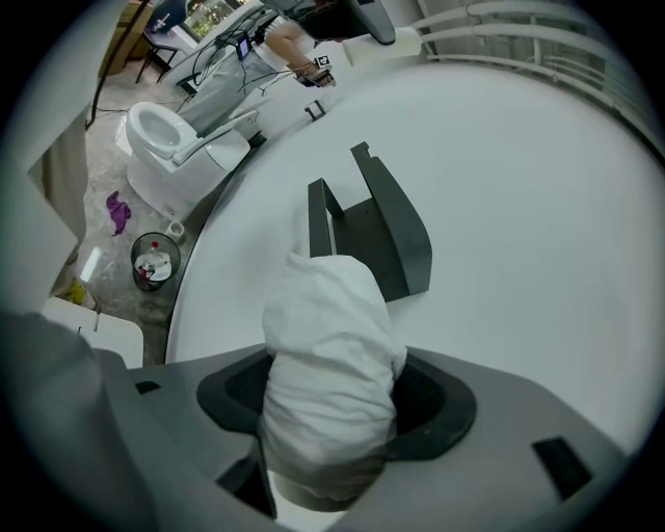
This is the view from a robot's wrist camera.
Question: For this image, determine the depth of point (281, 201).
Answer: 39.9 cm.

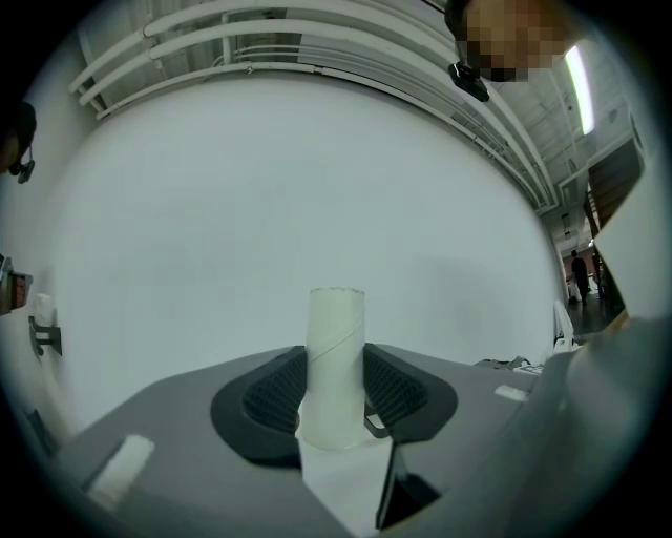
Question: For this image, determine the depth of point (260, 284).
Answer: 27.3 cm.

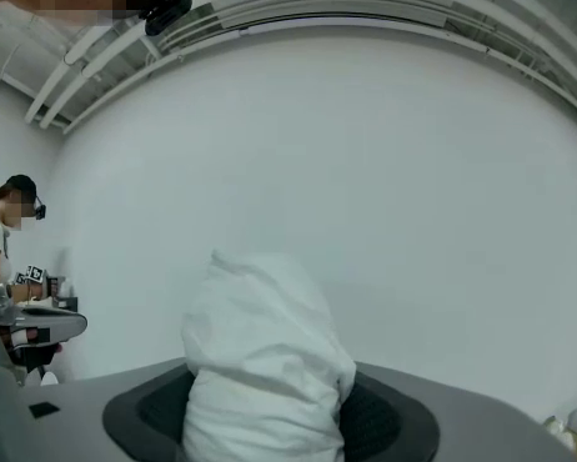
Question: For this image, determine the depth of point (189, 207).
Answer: 61.2 cm.

